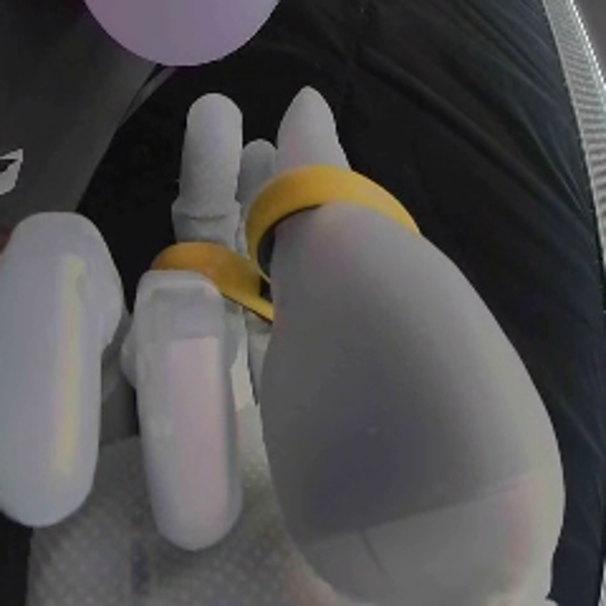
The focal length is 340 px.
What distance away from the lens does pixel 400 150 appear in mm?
949

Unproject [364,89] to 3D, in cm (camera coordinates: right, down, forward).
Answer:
(19.2, -52.9, 95.5)

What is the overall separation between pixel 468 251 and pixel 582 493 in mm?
796

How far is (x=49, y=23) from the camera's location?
17.6 centimetres

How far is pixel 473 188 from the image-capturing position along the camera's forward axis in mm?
1023

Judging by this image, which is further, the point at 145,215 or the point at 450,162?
the point at 450,162

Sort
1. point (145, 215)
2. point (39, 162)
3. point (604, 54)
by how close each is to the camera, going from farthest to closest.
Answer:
1. point (604, 54)
2. point (145, 215)
3. point (39, 162)

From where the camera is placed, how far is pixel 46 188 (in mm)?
259

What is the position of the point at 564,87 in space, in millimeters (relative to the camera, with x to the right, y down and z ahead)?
(1577, -982, 1483)

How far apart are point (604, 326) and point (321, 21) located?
150.7 centimetres

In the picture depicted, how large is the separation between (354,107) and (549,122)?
116.7 cm

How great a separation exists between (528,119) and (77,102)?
1.681m

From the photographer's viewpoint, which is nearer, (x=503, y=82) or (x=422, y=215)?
(x=422, y=215)

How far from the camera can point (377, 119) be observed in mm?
945

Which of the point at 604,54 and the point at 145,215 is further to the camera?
the point at 604,54

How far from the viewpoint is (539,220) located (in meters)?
1.112

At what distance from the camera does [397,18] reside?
3.592 feet

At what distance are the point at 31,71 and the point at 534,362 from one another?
1.245 m

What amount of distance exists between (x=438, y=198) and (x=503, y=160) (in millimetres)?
431

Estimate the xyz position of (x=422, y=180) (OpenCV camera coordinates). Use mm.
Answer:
(362, -289, 951)

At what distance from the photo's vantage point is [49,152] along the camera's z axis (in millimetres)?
243

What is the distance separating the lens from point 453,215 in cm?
96.3

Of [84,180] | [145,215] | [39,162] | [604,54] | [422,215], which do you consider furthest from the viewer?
[604,54]
